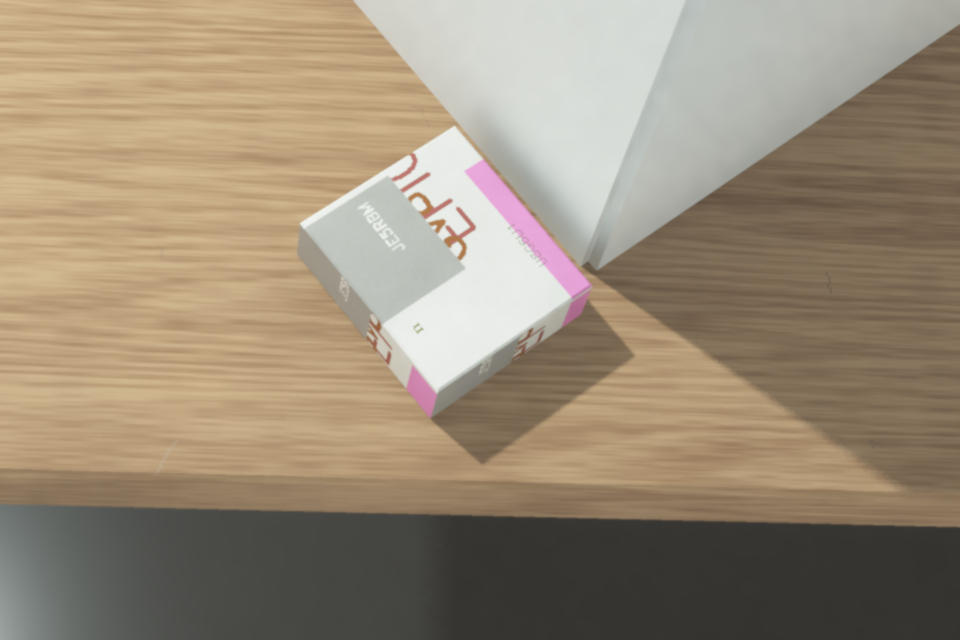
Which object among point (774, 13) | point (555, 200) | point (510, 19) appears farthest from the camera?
point (555, 200)

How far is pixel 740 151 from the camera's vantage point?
0.683m

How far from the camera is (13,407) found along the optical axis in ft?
2.084

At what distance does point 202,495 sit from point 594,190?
0.160 meters

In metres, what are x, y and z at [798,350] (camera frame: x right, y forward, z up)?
(0.108, 0.680, -0.010)

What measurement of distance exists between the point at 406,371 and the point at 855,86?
20.1 cm

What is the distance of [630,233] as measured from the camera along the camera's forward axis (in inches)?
26.51

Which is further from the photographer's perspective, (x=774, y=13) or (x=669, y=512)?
(x=669, y=512)

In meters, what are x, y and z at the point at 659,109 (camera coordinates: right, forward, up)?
(0.053, 0.587, 0.062)

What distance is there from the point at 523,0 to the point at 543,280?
0.094m

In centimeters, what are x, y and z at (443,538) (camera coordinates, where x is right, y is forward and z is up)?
(-2.7, 146.4, -16.0)

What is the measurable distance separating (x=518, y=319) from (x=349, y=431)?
0.215 ft

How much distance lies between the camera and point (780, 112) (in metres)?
0.677

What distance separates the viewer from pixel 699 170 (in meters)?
0.667

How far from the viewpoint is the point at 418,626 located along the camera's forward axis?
1.434 m

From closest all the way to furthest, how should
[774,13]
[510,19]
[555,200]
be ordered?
[774,13], [510,19], [555,200]

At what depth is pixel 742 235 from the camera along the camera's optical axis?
69.6 cm

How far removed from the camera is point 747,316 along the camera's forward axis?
683 mm

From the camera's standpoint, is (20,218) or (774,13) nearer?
(774,13)

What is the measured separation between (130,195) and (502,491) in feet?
0.525

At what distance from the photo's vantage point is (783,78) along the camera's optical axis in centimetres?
64.5

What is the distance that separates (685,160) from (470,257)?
76 mm
